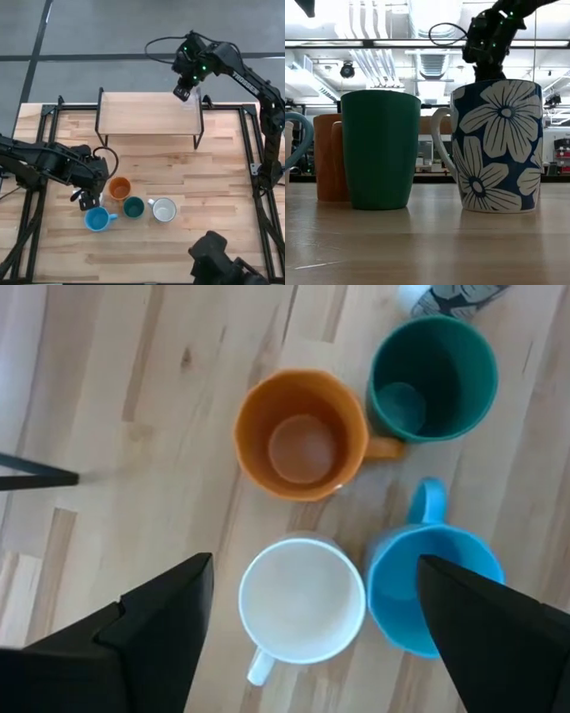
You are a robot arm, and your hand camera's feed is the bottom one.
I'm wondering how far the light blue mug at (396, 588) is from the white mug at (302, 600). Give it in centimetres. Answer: Somewhere around 8.6 centimetres.
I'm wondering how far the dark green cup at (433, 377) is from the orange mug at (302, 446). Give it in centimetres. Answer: Somewhere around 12.0 centimetres.
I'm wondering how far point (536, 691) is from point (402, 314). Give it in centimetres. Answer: Somewhere around 34.2 centimetres.
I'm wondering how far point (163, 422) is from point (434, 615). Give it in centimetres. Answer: Somewhere around 31.6 centimetres.
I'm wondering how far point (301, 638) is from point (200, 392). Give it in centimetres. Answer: Somewhere around 23.0 centimetres.
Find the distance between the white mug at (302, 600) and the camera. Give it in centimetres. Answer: I'd say 32.2 centimetres.
